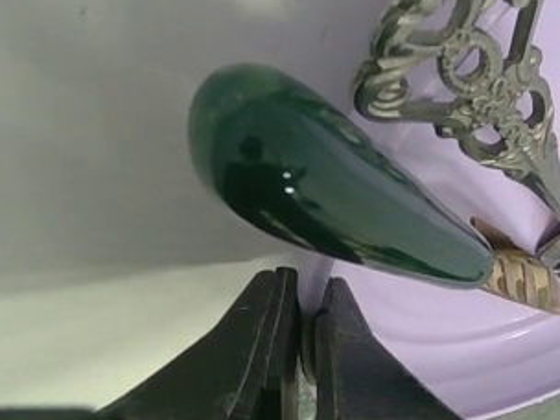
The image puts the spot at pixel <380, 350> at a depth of 4 inches.
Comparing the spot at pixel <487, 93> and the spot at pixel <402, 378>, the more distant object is the spot at pixel <487, 93>.
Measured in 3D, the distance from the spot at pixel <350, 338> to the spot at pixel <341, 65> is 2 inches.
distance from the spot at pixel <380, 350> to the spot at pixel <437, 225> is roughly 1 inch
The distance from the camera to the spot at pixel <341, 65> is 5 inches.
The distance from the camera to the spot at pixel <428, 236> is 4 inches.
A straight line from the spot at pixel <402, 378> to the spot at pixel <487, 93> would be 2 inches long.
